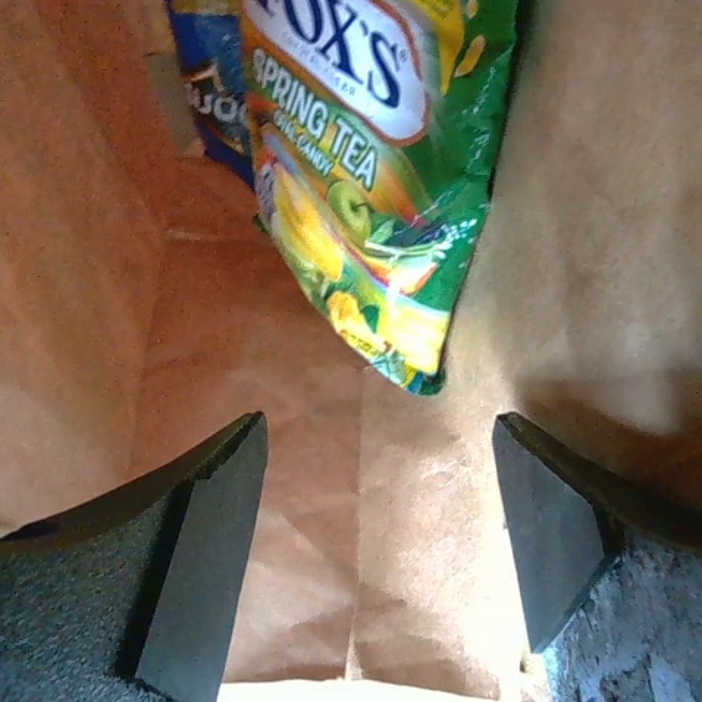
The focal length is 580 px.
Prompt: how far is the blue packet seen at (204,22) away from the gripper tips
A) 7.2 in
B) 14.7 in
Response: A

